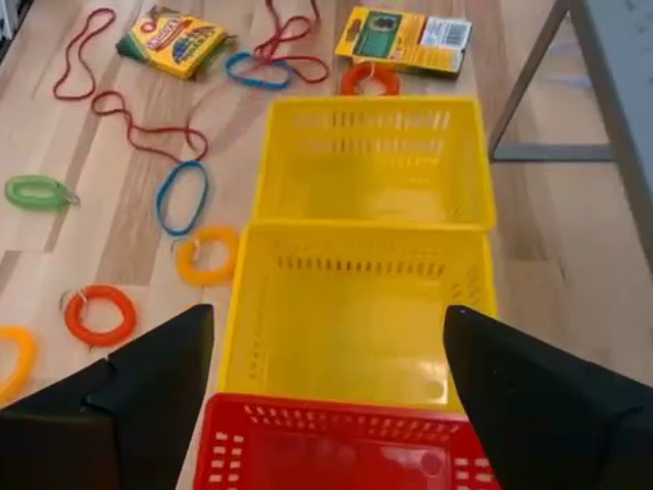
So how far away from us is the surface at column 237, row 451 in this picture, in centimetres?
25.6 cm
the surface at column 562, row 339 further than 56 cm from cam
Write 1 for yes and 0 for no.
0
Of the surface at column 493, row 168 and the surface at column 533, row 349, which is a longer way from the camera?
the surface at column 493, row 168
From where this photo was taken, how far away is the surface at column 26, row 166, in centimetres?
38.8 cm
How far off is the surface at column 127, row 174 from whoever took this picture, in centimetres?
37.9 cm
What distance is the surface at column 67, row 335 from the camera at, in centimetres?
31.2 cm
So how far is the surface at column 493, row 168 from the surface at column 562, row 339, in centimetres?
14.3 cm
